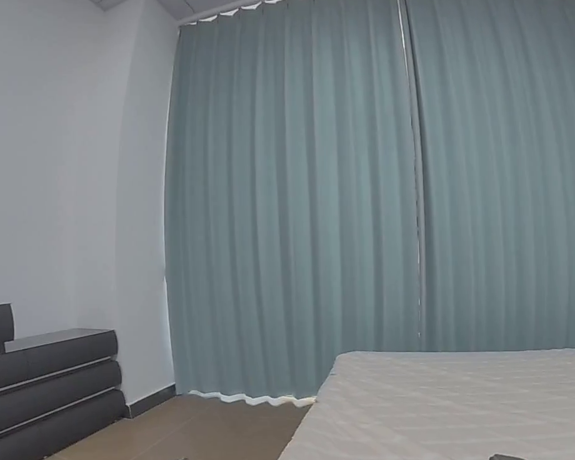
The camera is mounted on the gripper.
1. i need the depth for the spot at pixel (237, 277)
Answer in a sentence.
In this image, the depth of the spot at pixel (237, 277) is roughly 2.07 m.
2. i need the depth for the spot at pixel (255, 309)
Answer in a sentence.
In this image, the depth of the spot at pixel (255, 309) is roughly 2.01 m.
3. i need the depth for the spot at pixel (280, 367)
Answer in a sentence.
In this image, the depth of the spot at pixel (280, 367) is roughly 1.92 m.
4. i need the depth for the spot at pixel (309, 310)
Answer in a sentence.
In this image, the depth of the spot at pixel (309, 310) is roughly 1.93 m.
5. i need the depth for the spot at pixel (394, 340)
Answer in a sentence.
In this image, the depth of the spot at pixel (394, 340) is roughly 1.72 m.
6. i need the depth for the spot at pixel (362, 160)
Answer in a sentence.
In this image, the depth of the spot at pixel (362, 160) is roughly 1.94 m.
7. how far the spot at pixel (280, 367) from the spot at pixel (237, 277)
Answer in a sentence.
Taking depth into account, the spot at pixel (280, 367) and the spot at pixel (237, 277) are 0.63 m apart.
